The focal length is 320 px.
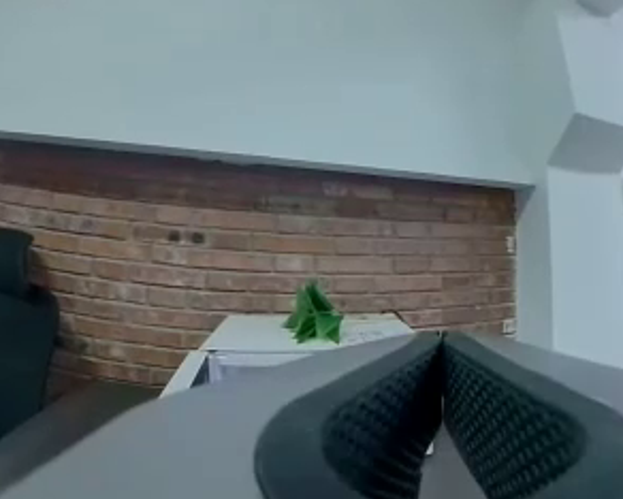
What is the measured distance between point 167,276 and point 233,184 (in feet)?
1.07

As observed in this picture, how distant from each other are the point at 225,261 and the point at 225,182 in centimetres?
22.9

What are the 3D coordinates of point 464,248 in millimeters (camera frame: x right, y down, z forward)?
(512, 11, 1031)

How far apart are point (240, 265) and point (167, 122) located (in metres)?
0.44

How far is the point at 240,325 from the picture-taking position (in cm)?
79.0

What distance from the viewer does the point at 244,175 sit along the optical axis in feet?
3.29

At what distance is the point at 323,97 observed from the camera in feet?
2.89

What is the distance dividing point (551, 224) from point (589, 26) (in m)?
0.81

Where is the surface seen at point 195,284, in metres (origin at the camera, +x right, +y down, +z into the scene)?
(-0.337, 0.105, 1.003)

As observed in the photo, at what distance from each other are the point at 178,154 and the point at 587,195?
134.4cm

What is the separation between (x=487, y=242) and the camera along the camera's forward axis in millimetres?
1036

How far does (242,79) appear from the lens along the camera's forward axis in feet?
2.86

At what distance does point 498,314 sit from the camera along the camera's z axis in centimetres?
103.7

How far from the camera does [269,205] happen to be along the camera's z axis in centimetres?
100.7

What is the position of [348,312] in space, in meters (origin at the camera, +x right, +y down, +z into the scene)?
(0.108, 0.195, 1.019)

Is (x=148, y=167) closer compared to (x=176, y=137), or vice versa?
(x=176, y=137)

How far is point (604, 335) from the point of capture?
84.3 centimetres

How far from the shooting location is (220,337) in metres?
0.69

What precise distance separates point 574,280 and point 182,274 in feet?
4.05

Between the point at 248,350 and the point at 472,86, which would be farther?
the point at 472,86

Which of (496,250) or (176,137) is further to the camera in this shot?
(496,250)
